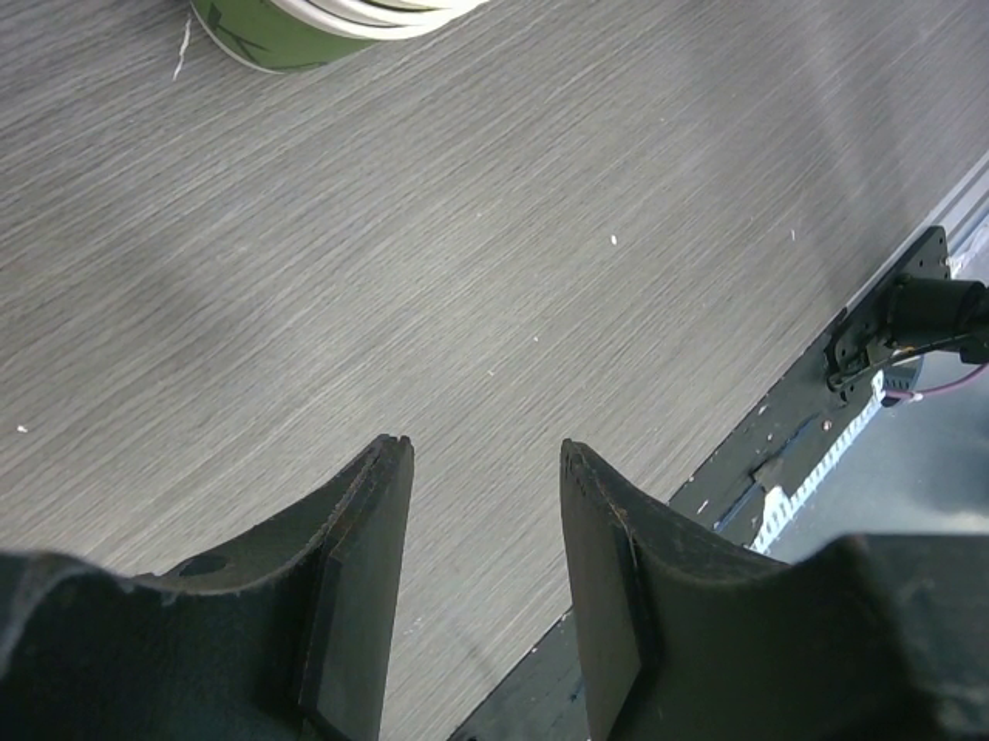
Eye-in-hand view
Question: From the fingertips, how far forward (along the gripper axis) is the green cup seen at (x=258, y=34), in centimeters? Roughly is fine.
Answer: 13 cm

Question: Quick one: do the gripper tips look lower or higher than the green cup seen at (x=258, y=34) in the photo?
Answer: lower

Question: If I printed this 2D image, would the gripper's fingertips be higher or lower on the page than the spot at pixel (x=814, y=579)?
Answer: higher

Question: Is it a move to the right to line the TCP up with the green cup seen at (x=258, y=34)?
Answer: no

